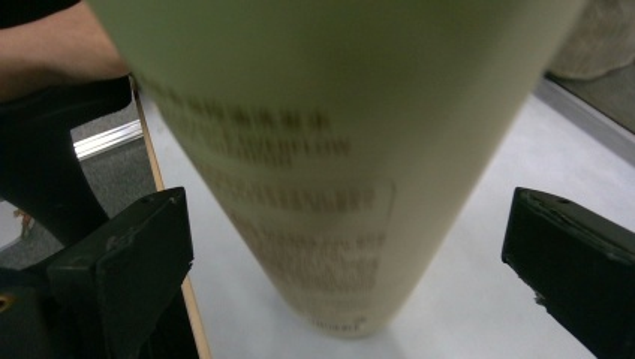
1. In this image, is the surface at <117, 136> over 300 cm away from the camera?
nope
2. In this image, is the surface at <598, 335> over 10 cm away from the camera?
nope
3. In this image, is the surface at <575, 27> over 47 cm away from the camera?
nope
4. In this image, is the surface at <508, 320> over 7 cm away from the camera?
yep
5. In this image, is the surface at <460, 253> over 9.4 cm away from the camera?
yep
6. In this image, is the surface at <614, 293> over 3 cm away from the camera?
yep
